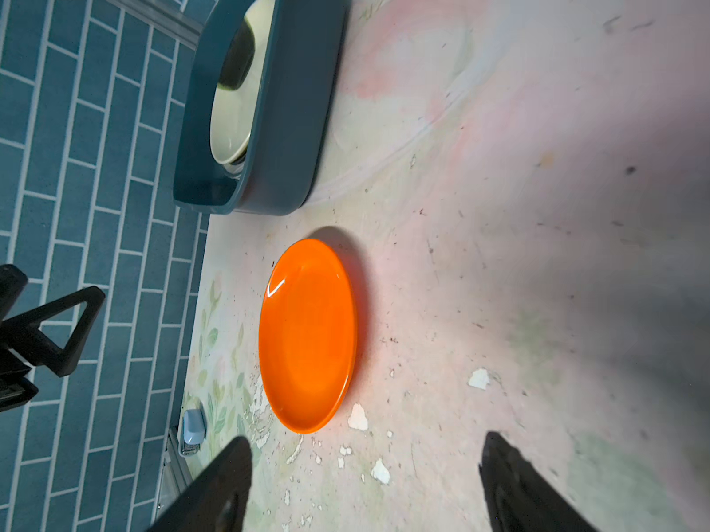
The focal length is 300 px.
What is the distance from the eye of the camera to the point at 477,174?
17.0cm

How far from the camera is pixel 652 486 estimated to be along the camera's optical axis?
0.10m

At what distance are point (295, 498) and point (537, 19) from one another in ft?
1.18

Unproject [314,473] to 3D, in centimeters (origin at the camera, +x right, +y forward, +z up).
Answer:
(-3.3, 24.4, -16.2)

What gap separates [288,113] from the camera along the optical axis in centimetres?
25.3

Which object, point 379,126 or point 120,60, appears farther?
point 120,60

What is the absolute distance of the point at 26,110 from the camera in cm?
47.5

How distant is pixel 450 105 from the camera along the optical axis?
19.1 centimetres

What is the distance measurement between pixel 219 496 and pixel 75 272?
62.6 centimetres

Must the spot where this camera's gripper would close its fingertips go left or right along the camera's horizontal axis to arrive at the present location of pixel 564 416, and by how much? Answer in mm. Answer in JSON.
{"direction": "right", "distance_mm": 88}

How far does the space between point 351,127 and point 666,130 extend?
0.21m

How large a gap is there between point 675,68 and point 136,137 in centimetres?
69.8

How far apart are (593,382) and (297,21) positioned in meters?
0.29

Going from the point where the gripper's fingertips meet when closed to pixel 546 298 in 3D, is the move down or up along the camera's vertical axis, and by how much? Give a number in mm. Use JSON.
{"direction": "up", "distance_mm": 40}

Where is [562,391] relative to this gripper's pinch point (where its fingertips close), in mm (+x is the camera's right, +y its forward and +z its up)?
(88, 33, 4)

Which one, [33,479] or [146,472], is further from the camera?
[146,472]

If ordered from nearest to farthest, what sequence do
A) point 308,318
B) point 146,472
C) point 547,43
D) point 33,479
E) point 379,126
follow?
point 547,43, point 379,126, point 308,318, point 33,479, point 146,472

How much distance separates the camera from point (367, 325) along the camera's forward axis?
22.0cm

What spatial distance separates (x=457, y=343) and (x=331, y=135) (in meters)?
0.21

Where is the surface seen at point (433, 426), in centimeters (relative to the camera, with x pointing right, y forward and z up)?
(4.5, 16.8, -8.7)

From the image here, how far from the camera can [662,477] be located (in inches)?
3.90

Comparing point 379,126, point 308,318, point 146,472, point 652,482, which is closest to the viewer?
point 652,482

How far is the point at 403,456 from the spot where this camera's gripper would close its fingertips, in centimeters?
10.9

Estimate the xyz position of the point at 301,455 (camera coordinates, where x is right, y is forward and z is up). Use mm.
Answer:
(-47, 261, -158)

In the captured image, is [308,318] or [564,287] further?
[308,318]

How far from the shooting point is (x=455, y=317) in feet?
0.55

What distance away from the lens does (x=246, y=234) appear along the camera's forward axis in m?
0.43
